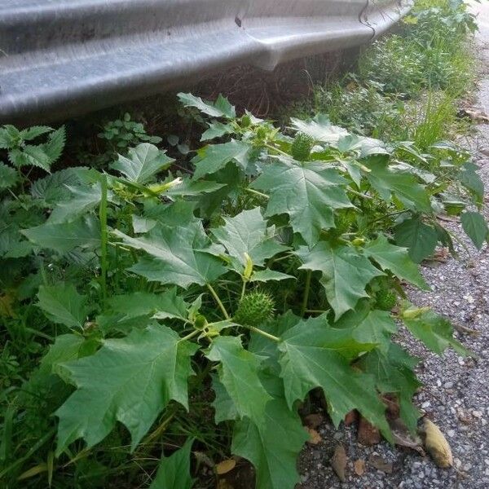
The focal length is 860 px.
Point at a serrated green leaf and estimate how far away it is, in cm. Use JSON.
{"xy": [125, 386], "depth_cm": 75.6}
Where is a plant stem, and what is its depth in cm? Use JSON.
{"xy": [103, 238], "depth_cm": 94.3}
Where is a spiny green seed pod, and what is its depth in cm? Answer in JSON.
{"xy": [254, 309], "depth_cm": 87.0}
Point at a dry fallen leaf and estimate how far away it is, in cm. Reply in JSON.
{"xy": [437, 445], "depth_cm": 98.9}
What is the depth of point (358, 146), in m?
1.112
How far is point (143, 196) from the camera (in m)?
1.025
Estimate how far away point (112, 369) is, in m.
0.760
